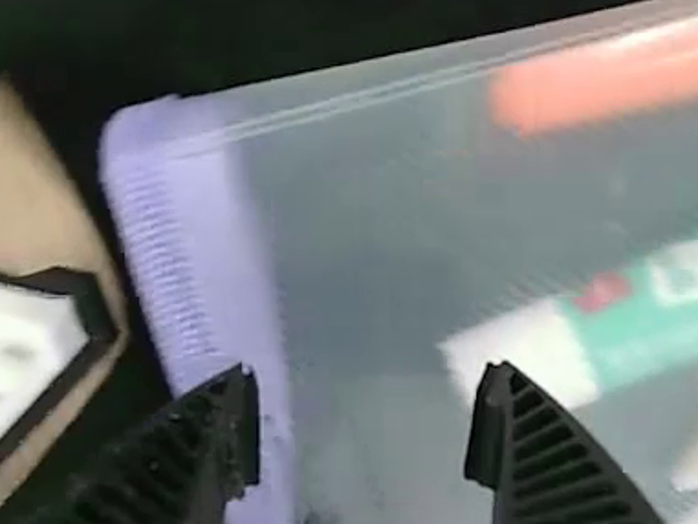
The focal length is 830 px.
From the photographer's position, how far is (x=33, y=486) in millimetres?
173

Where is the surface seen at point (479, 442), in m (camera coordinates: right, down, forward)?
(0.019, 0.026, 0.119)

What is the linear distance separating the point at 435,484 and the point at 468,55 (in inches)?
3.35

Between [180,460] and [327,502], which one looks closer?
[180,460]

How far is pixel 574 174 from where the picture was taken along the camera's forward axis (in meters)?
0.154

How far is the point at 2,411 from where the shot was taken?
0.152m

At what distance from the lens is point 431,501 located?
0.172m

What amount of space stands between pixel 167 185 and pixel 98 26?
1.41 inches

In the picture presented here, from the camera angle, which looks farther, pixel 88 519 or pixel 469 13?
pixel 469 13

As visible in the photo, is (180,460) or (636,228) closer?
(180,460)

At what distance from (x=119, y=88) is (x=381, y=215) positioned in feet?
0.173

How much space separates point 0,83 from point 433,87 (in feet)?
0.253

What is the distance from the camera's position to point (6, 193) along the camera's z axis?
153mm

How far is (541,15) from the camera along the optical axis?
147mm

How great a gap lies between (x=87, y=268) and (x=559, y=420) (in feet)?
0.308

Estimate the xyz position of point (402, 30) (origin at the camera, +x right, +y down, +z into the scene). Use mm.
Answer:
(9, -40, 147)

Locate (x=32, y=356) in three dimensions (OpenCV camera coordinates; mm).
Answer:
(-58, 17, 149)

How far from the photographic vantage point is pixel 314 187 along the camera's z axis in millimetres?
154

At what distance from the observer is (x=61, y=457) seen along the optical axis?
17.1 centimetres

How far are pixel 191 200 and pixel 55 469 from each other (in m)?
0.076

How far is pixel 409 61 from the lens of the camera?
0.148m
